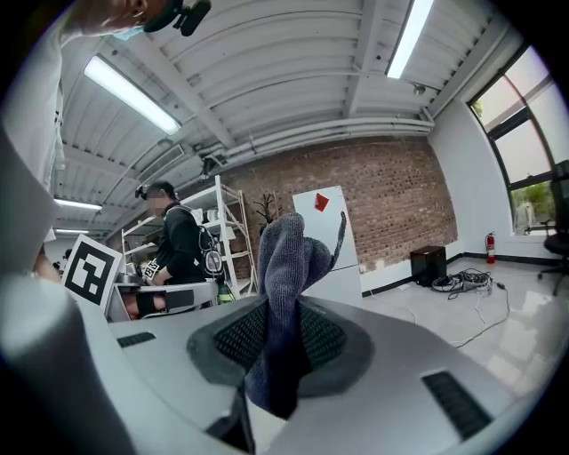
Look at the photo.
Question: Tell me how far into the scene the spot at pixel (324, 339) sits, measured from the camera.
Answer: Somewhere near 0.07 m.

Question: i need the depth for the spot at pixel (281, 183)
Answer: The depth is 2.05 m.

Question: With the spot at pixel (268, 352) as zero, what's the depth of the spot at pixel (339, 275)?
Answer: It's 1.19 m deeper.

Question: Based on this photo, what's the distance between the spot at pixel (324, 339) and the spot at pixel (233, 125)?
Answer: My estimate is 2.42 m.

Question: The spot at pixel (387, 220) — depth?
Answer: That's 1.76 m.

